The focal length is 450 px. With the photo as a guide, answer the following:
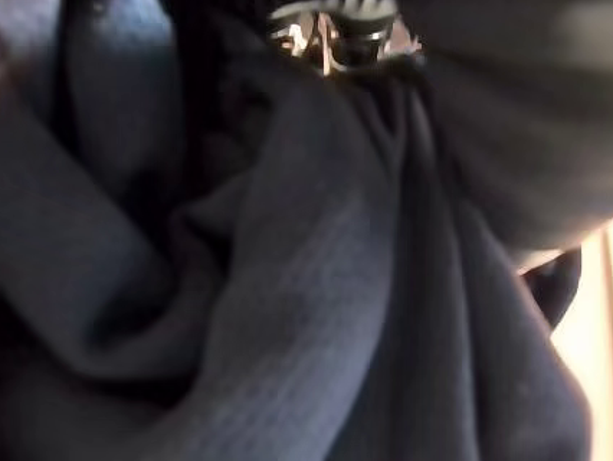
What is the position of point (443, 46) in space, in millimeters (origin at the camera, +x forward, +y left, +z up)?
(65, -18, 24)

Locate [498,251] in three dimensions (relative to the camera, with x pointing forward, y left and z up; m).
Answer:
(0.072, -0.030, -0.003)

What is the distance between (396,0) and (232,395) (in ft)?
0.19

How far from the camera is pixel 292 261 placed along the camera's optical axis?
0.206 feet

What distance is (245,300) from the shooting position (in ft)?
0.21

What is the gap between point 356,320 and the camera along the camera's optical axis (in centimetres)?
6.4

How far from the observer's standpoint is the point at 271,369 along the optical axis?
0.191 feet

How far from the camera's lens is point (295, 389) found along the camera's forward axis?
0.06 m

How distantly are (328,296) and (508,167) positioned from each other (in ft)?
0.11

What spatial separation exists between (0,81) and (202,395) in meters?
0.06

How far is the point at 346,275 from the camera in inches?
2.55

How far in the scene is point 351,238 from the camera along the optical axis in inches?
2.61

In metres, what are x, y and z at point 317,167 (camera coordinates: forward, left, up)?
(0.069, -0.002, 0.009)

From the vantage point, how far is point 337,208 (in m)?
0.07

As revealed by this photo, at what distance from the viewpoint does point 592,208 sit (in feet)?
0.24
